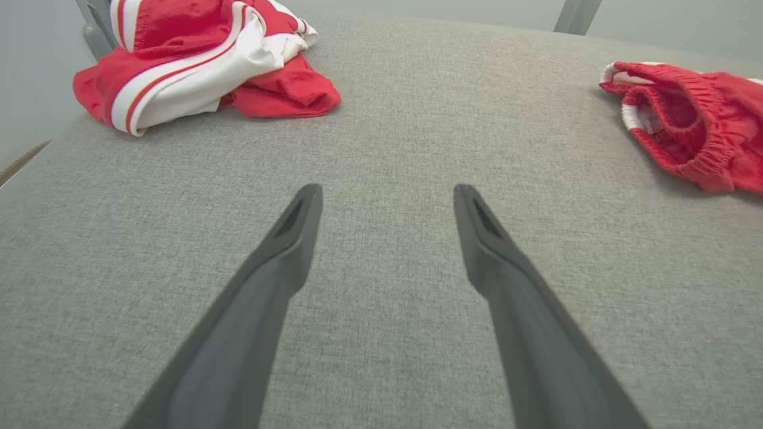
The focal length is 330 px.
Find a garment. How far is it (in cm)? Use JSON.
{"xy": [716, 124], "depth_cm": 19.1}
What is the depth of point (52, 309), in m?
0.153
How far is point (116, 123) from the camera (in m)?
0.217
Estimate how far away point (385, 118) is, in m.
0.249
